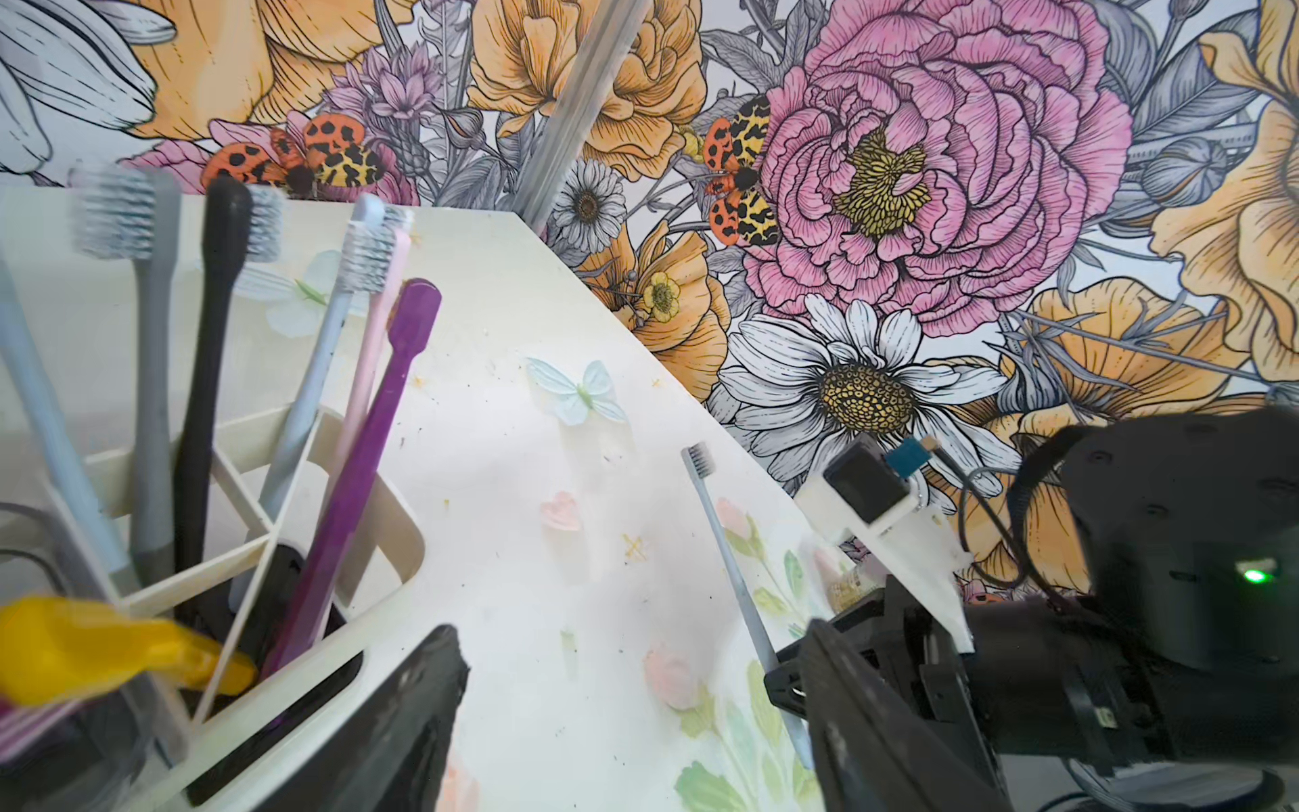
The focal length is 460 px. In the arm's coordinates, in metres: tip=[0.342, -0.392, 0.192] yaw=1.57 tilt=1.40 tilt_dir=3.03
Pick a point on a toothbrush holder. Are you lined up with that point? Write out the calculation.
Toothbrush holder: pixel (394, 507)
Going straight down, the gripper lands: below the image
Offset right in the image: about -0.055 m
Offset up in the image: about 0.065 m
Image right, in the arm's axes = (cos(yaw), sin(yaw)) = (cos(1.57), sin(1.57)) = (0.001, 1.000)
Image up, in the arm's axes = (-sin(yaw), cos(yaw)) = (-1.000, 0.001)
Move = offset right * image right + offset up * image up = -0.055 * (0.001, 1.000) + 0.065 * (-1.000, 0.001) = (-0.065, -0.055) m
New position = tip + move = (0.342, -0.392) + (-0.065, -0.055) = (0.277, -0.447) m
Length of the move = sqrt((-0.065)^2 + (-0.055)^2) = 0.085 m
Lined up (within 0.02 m)? 0.085 >= 0.02, so no
